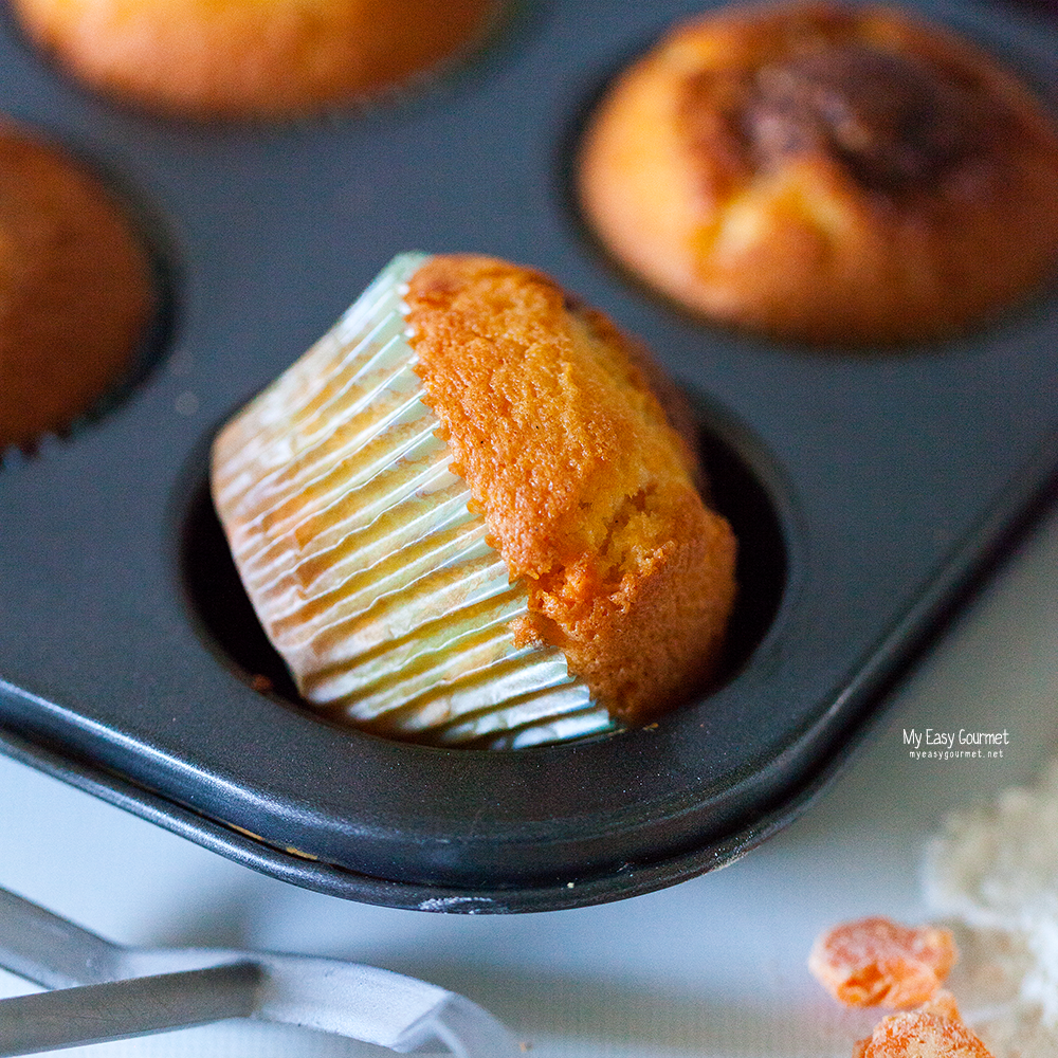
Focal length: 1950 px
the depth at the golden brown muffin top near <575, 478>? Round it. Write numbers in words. twenty-two centimetres
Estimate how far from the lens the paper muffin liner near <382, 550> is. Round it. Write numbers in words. twenty-three centimetres
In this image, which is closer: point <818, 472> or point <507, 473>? point <507, 473>
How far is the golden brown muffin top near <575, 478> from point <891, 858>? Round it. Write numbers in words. seven centimetres
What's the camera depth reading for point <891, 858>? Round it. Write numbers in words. twenty-five centimetres
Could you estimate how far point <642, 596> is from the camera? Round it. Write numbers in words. twenty-three centimetres
